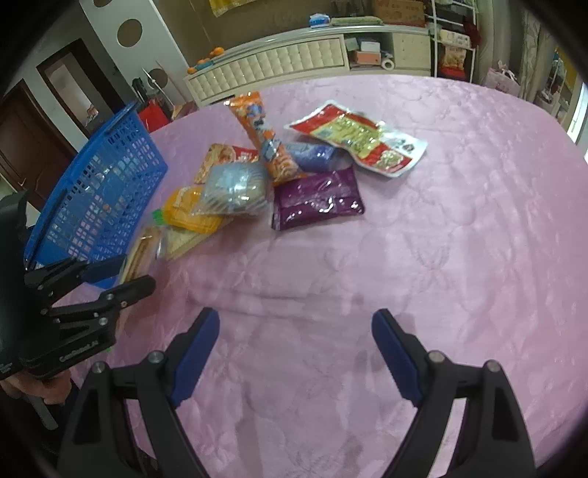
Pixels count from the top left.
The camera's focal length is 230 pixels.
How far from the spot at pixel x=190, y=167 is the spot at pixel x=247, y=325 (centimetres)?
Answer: I get 20.0 centimetres.
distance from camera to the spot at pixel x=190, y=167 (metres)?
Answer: The camera is 0.234 metres from the spot at pixel x=190, y=167.
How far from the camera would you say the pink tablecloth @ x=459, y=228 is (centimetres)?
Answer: I'd say 12.8 centimetres.
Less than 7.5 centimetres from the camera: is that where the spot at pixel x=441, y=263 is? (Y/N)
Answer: N
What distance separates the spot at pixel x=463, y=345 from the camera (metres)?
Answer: 0.094 metres, roughly.
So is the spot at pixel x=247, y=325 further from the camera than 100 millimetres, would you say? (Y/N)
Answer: Y
